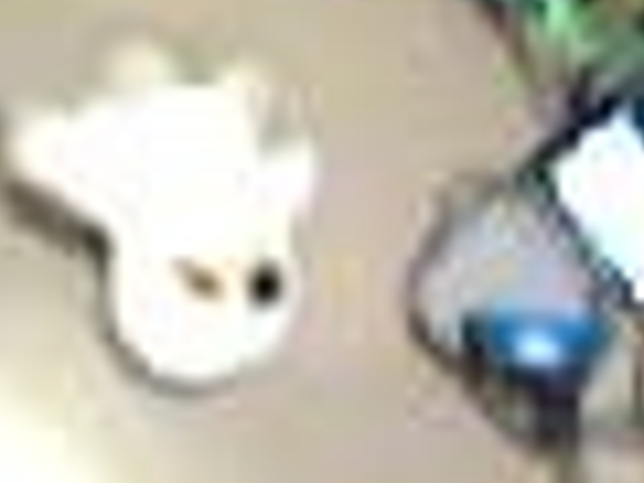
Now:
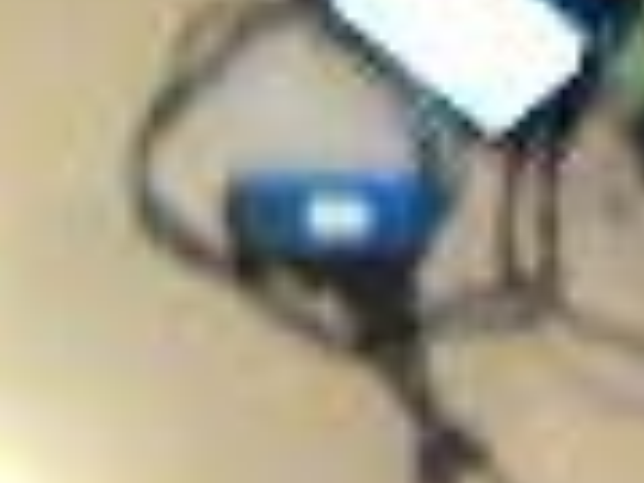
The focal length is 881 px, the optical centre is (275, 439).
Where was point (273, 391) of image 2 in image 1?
[472, 464]
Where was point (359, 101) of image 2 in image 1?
[561, 262]
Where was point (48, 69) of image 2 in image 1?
[356, 192]
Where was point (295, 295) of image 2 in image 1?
[499, 393]
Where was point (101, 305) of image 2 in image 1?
[376, 377]
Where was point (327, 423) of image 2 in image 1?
out of view
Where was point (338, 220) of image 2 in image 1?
[537, 344]
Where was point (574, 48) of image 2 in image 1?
out of view
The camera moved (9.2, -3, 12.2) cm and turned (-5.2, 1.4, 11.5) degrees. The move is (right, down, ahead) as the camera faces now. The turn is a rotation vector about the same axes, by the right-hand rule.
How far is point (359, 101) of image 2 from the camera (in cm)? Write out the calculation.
Match in image 1: (561, 262)
Lens distortion: too large to triangulate
Estimated depth ≈ 38.3 cm
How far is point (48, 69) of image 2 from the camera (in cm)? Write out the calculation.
Match in image 1: (356, 192)
Lens distortion: too large to triangulate
Estimated depth ≈ 32.4 cm
